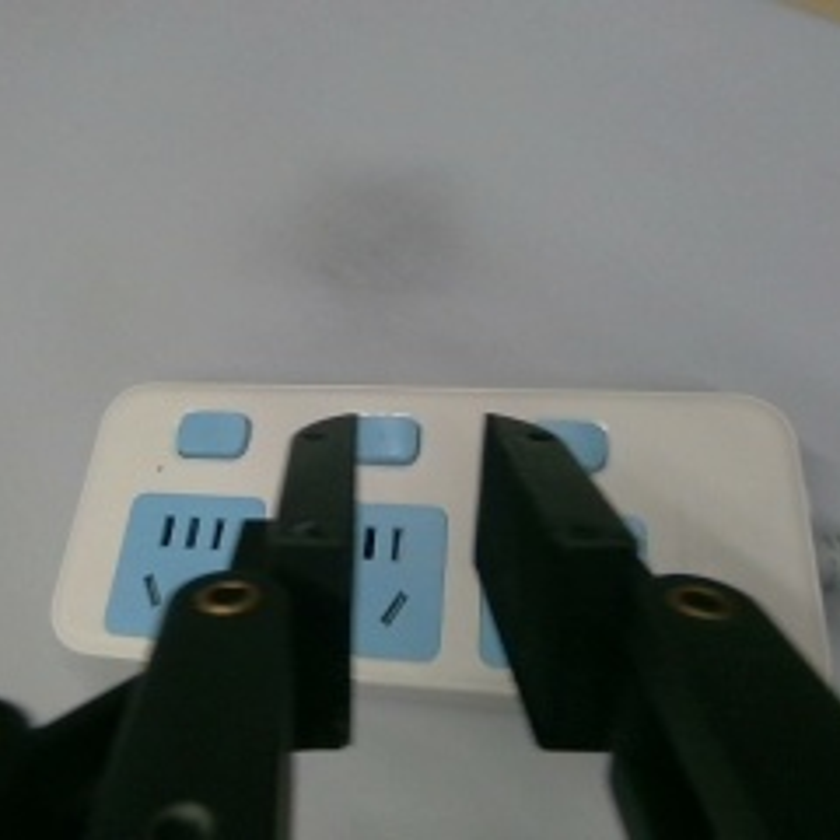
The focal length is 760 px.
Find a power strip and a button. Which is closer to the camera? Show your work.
Power strip: pixel (691, 460), depth ≈ 16.6 cm
Button: pixel (211, 428), depth ≈ 18.9 cm
Compare the depths: 16.6 < 18.9
Answer: power strip
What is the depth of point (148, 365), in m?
0.239
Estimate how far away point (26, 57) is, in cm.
32.4
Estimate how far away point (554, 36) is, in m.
0.268
